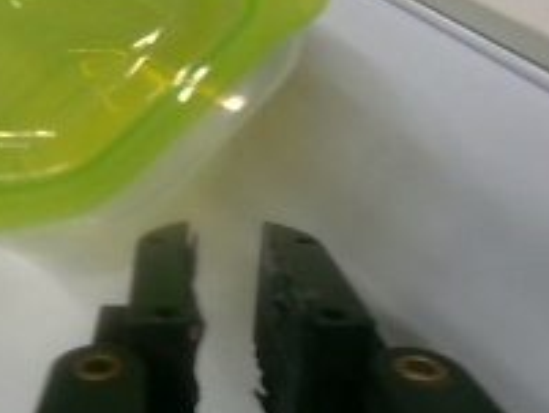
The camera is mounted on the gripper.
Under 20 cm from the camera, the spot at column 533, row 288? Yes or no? Yes
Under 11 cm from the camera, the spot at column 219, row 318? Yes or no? No
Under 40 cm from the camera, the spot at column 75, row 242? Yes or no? Yes
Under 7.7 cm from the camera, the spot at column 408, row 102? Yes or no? No
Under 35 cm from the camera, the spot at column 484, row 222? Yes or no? Yes
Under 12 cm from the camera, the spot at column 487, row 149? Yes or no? No
